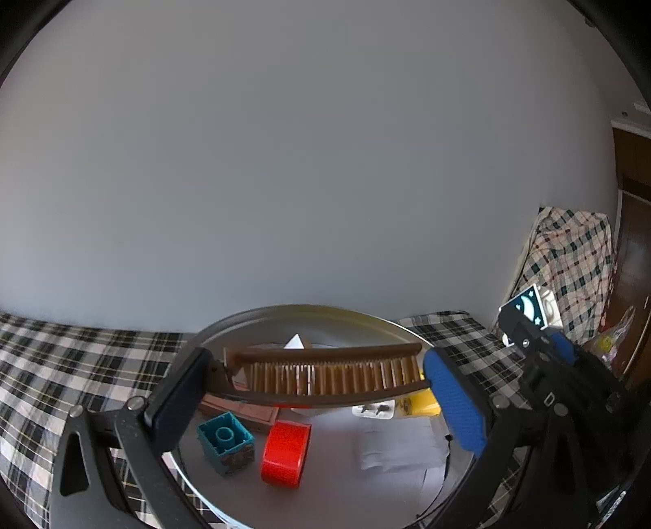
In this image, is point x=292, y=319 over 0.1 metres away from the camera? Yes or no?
Yes

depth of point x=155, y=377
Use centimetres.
Roughly 22 centimetres.

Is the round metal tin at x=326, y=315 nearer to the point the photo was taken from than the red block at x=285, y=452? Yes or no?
No

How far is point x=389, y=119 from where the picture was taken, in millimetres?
Point x=389, y=119 sits about 285 millimetres away.

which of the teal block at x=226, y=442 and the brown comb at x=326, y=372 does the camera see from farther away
The teal block is the farther one.

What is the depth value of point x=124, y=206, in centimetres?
Looks like 24 centimetres.

